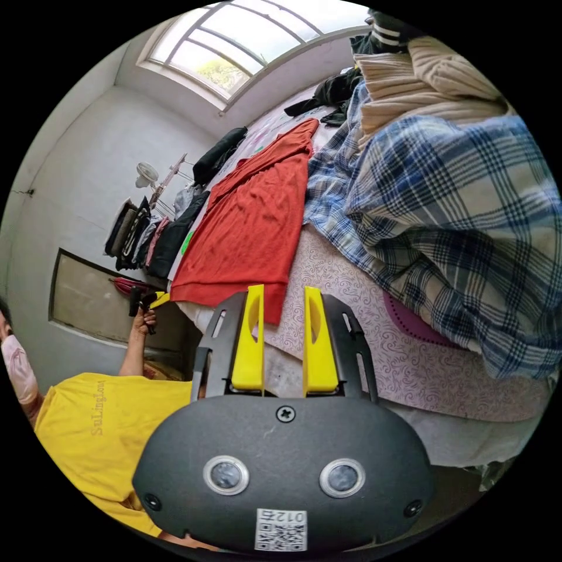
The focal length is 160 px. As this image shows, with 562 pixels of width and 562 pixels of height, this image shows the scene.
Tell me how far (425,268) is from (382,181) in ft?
0.254

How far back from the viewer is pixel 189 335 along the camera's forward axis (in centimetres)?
210.5

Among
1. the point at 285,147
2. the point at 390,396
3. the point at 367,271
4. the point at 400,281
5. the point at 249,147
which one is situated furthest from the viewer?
the point at 249,147

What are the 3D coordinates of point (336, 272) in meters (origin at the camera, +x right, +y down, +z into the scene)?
(0.059, -0.015, 0.175)

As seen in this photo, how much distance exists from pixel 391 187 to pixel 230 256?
11.98 inches

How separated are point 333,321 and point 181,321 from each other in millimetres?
2661

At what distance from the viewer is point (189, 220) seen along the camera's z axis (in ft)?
2.557

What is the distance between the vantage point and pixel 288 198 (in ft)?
0.853

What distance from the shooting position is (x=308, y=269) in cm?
20.4

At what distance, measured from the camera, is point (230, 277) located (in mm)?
294

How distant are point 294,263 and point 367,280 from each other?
0.102 meters

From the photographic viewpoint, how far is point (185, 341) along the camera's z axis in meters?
2.162

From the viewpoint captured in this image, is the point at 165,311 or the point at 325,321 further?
the point at 165,311

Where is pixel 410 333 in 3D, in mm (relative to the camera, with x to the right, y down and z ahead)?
(106, 39, 110)

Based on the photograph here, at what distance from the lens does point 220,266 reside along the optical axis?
1.104 feet

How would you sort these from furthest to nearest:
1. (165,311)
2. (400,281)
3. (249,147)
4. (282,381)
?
1. (165,311)
2. (249,147)
3. (282,381)
4. (400,281)

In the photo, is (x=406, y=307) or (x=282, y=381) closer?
(x=406, y=307)

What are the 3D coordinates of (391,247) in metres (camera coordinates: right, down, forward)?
(0.101, -0.036, 0.132)

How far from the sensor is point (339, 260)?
179 mm

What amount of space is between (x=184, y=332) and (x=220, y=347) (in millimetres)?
2693

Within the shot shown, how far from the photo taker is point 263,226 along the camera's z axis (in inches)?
11.03

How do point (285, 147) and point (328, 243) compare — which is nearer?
point (328, 243)

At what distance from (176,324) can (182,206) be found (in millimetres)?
1718
